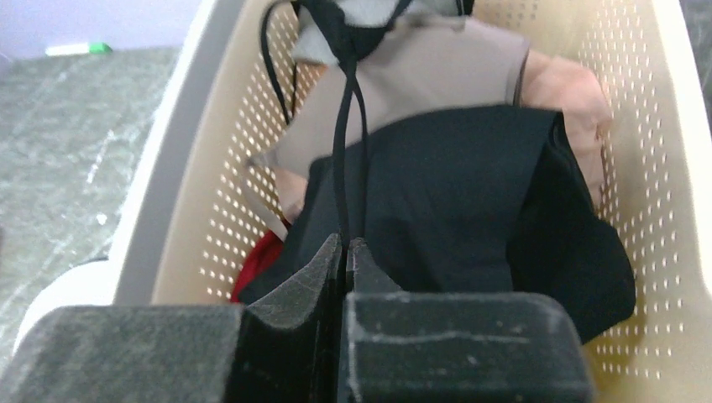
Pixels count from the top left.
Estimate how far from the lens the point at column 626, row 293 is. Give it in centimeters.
17.4
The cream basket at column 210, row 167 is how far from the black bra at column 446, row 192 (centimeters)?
14.6
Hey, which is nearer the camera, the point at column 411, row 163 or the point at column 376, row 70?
point at column 411, row 163
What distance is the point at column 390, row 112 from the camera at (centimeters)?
21.5
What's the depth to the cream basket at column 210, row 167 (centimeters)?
22.5
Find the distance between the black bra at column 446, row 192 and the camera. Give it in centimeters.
16.6
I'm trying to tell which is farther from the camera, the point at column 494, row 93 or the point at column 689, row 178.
point at column 494, row 93
